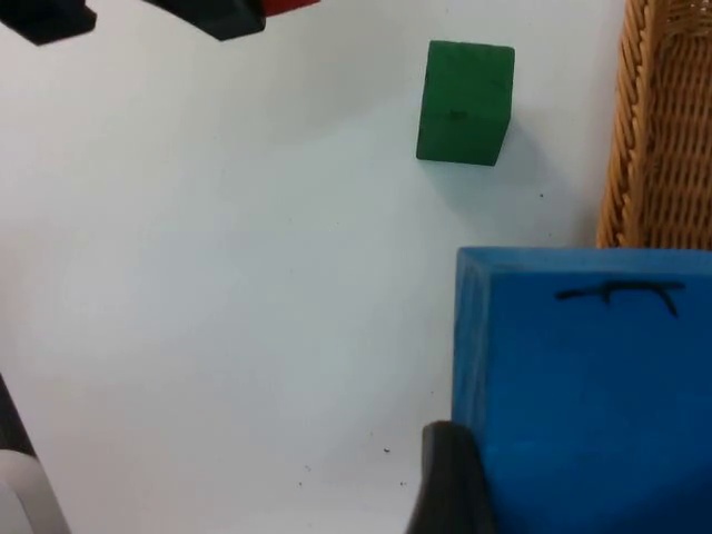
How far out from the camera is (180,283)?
38.7 centimetres

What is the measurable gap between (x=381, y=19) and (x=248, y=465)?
29.6cm

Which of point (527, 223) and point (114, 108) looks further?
point (114, 108)

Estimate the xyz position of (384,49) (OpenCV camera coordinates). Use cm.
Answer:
(1.9, -15.4, 44.2)

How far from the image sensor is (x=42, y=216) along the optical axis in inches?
15.84

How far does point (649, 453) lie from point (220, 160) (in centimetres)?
35.6

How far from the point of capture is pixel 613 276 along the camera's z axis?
0.092 meters

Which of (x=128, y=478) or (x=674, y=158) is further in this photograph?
(x=674, y=158)

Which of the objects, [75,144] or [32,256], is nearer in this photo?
[32,256]

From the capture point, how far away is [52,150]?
0.418 metres

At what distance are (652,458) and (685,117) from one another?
0.370m

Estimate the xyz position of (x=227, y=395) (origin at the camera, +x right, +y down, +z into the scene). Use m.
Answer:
(-0.068, 0.059, 0.364)

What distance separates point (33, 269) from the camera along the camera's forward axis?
15.38 inches

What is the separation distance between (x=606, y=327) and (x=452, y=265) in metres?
0.298

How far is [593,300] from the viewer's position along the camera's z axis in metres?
0.092

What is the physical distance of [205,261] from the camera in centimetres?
39.1

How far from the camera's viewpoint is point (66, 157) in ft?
1.365

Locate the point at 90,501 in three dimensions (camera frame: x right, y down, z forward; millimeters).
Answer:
(-134, 109, 346)

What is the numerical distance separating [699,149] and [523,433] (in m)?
0.367

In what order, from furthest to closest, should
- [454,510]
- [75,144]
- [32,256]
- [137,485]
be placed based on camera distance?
[75,144]
[32,256]
[137,485]
[454,510]

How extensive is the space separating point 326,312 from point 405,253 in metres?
0.058

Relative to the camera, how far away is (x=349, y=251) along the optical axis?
0.392 m

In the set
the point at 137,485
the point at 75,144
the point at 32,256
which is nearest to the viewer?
the point at 137,485
